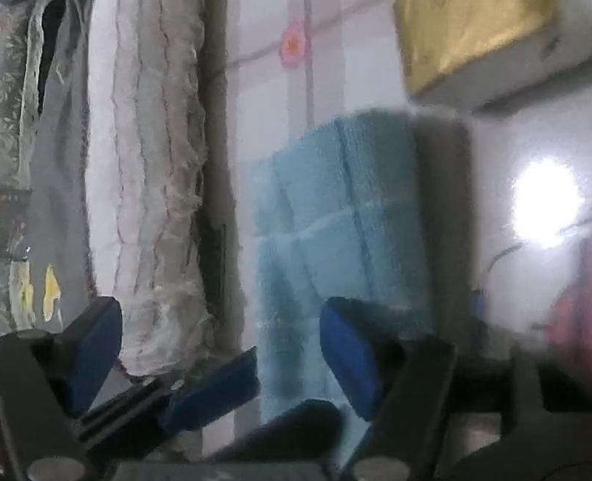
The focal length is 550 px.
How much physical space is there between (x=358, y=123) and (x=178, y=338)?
13.8 cm

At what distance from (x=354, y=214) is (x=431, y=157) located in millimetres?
30

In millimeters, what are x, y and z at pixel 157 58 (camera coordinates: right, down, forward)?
(-66, -87, 249)

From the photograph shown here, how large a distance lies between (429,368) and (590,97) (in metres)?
0.077

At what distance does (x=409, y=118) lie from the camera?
16.3cm

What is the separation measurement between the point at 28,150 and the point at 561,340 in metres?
0.612

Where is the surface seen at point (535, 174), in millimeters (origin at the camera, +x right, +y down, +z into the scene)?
(60, -15, 128)

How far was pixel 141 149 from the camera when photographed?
248mm

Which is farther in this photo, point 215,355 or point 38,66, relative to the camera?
point 38,66

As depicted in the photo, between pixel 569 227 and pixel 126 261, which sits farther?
pixel 126 261

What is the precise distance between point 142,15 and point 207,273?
131 mm

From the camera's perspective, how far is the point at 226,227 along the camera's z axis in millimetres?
250

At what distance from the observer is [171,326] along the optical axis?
240mm

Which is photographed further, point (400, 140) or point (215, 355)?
point (215, 355)

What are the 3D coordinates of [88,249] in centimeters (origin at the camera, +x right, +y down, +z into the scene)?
(-10.1, 0.5, 25.6)

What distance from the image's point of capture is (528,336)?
0.129 metres

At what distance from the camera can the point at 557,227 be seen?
0.123 meters

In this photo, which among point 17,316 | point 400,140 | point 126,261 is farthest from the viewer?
point 17,316

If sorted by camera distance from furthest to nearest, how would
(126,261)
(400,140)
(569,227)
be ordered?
(126,261)
(400,140)
(569,227)

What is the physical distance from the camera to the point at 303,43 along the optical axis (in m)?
0.209

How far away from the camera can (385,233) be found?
14.6 centimetres

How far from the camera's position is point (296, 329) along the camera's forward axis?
0.167 meters

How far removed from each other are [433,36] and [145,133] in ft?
0.532
